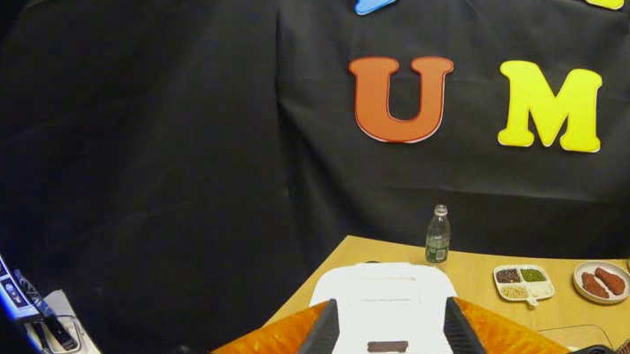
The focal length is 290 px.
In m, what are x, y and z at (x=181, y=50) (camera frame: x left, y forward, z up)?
(0.407, 0.662, 0.385)

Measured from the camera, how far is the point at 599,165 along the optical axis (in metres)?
0.506

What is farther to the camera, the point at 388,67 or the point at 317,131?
the point at 317,131

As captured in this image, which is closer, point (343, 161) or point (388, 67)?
point (388, 67)

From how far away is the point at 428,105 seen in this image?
0.735 meters

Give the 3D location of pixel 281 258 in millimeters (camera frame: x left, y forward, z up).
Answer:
(132, 975, -324)

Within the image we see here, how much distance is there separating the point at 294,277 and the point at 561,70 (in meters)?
1.205

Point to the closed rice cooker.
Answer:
(387, 339)

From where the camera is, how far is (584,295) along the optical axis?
356mm

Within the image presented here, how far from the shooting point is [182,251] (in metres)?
0.731

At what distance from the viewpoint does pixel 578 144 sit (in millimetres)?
536

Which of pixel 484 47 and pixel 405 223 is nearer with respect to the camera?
pixel 484 47

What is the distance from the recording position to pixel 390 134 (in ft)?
2.635

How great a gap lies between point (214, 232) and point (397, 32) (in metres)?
0.862

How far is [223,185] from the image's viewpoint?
32.22 inches

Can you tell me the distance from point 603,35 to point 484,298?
94.9 cm

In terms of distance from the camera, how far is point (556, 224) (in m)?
0.611

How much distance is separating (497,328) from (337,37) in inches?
36.72
